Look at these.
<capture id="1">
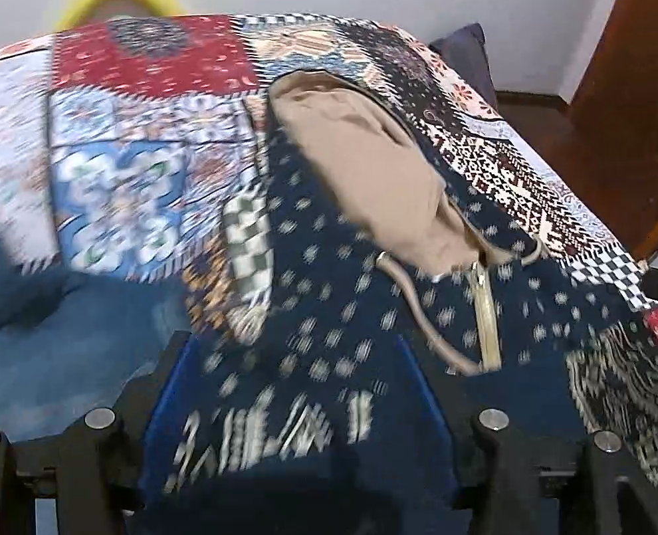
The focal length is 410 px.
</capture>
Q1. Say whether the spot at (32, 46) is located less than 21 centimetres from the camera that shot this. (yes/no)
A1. No.

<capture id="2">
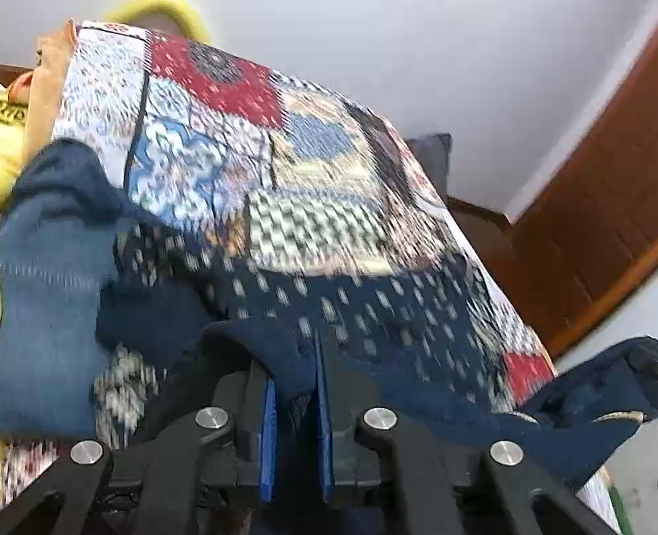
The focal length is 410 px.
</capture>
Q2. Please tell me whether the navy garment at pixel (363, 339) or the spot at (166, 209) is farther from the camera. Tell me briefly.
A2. It would be the spot at (166, 209).

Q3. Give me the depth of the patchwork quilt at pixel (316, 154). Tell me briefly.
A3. I'd say 60.2 centimetres.

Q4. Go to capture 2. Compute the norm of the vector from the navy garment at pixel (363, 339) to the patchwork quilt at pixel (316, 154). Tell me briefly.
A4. It's about 34.1 centimetres.

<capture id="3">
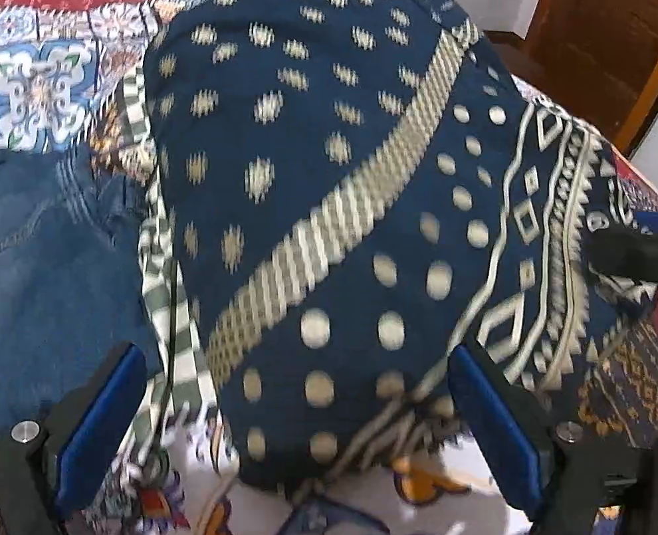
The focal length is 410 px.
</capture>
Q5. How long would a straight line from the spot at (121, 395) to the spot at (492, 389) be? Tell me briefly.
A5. Around 8.6 centimetres.

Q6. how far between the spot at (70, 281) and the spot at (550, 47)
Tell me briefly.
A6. About 222.5 centimetres, straight-line.

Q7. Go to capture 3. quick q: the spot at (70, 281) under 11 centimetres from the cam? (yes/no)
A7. No.

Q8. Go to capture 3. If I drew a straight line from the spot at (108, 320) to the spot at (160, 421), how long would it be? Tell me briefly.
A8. Approximately 5.6 centimetres.

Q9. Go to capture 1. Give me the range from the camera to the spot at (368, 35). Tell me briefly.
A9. It's about 50.9 centimetres away.

